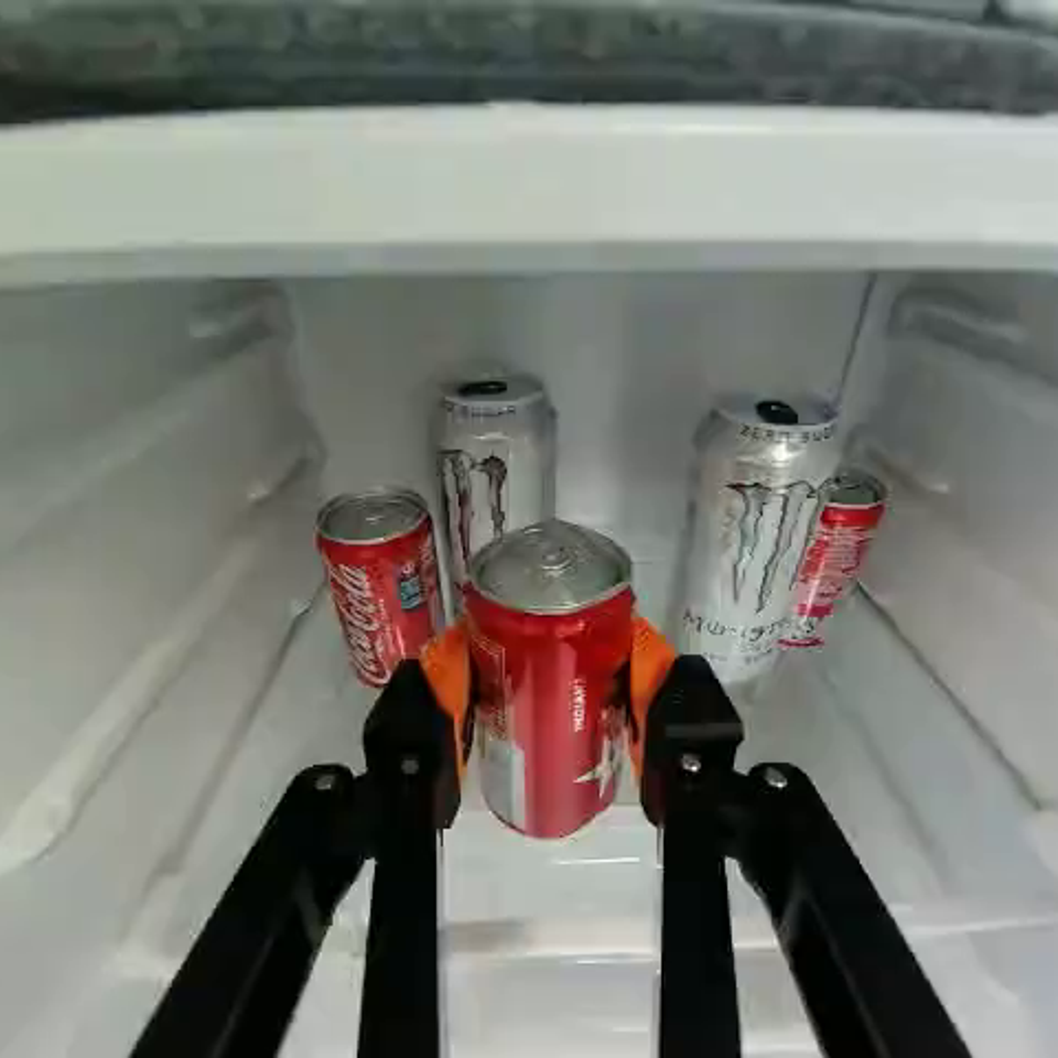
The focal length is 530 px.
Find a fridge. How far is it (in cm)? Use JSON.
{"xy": [106, 666], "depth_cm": 18.9}
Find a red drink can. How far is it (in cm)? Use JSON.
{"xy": [856, 497], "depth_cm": 27.7}
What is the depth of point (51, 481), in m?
0.166
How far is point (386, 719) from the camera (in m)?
0.132
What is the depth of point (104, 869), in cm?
18.6
